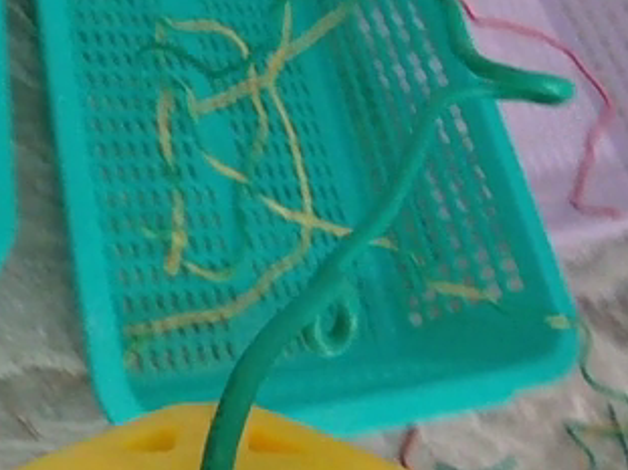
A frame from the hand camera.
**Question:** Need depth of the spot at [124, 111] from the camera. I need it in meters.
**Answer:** Roughly 0.455 meters.

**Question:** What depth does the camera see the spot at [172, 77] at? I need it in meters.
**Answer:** I'd say 0.481 meters.

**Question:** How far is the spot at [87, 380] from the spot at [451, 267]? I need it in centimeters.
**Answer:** Straight line: 21.5 centimeters.

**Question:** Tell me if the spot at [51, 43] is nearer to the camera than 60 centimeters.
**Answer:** yes

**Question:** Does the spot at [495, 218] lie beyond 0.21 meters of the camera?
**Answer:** yes

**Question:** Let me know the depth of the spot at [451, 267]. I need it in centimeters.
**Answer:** Roughly 47.7 centimeters.

